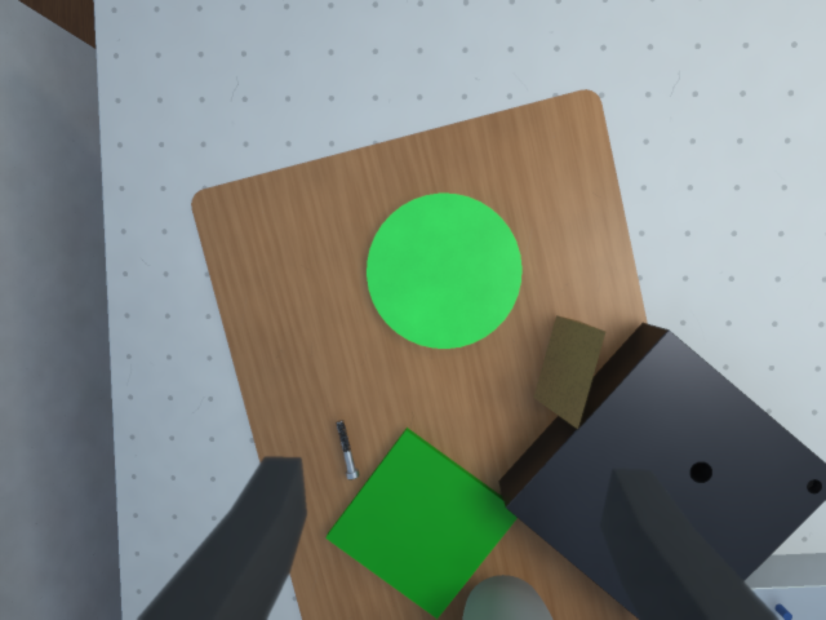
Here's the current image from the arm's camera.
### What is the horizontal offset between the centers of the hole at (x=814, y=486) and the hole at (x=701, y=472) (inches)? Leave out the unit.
2.6

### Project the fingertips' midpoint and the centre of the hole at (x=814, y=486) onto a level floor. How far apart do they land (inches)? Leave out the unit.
9.0

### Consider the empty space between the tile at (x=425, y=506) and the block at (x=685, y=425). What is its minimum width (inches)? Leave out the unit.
0.2

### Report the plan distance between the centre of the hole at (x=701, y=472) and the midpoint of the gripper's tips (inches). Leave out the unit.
6.5

